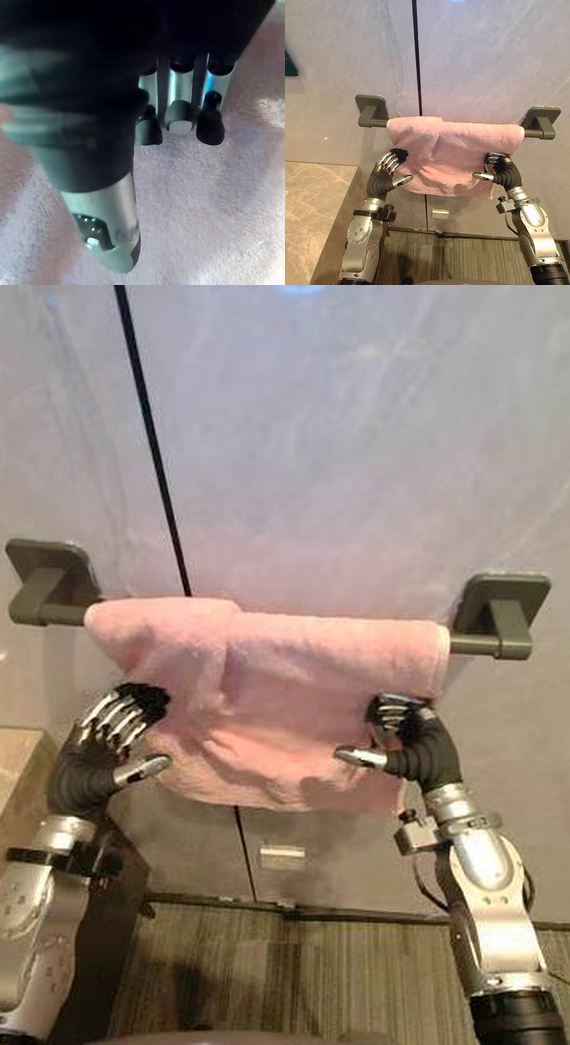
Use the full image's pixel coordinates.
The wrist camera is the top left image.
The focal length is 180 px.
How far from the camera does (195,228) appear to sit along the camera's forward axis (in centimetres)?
14.4

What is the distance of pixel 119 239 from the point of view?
0.075 meters

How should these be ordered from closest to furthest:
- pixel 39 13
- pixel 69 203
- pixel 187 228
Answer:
pixel 39 13, pixel 69 203, pixel 187 228

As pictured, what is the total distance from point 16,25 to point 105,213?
0.060m

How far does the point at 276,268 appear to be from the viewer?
0.143 meters

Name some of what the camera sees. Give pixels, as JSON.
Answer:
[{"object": "cloth", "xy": [234, 208]}]

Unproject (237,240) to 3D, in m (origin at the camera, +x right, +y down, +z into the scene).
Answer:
(0.076, 0.079, 0.140)

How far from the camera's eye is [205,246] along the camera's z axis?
0.483 feet

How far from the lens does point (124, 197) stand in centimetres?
7.0

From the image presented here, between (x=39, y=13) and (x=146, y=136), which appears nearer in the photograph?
(x=39, y=13)

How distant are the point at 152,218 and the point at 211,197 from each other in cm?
5.1

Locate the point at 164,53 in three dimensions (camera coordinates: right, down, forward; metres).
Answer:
(0.008, -0.032, 0.067)

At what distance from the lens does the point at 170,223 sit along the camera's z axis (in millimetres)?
146

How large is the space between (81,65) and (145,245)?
15.4cm

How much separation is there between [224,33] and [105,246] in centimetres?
9.4

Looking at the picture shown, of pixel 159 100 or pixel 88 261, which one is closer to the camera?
pixel 159 100

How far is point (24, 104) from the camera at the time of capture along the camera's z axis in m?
0.049

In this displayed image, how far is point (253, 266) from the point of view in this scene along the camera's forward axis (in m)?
0.146
